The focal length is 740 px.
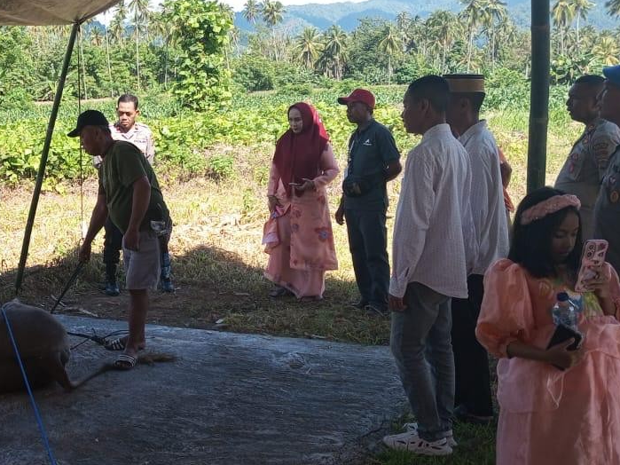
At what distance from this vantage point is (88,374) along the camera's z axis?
409cm

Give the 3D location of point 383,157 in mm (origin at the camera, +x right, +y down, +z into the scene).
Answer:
(575, -585, 5746)

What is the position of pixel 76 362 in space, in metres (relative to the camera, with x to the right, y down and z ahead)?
(-1.41, 0.79, 4.49)

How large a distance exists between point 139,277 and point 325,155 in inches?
96.4

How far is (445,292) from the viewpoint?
3.07 m

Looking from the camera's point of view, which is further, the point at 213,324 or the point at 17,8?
the point at 213,324

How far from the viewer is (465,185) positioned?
326cm

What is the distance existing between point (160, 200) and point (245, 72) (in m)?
50.9

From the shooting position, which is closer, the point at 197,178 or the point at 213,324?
the point at 213,324

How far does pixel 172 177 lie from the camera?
482 inches

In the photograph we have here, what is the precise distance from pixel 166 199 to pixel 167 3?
41.8ft

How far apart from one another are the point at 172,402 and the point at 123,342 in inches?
42.7

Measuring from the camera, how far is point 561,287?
2.43m

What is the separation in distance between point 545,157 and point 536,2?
866 millimetres

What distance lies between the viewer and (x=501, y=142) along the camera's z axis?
50.6ft

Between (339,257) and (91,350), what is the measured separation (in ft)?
12.9

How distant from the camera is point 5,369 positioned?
382 centimetres

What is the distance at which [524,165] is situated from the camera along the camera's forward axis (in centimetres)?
1352

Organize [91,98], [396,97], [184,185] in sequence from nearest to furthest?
[184,185] → [396,97] → [91,98]

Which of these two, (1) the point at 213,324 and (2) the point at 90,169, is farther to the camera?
(2) the point at 90,169

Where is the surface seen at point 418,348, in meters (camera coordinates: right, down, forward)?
(0.46, 0.49, 3.12)

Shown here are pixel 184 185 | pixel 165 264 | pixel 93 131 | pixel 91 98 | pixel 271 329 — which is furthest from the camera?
pixel 91 98

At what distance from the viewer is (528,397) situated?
241 cm
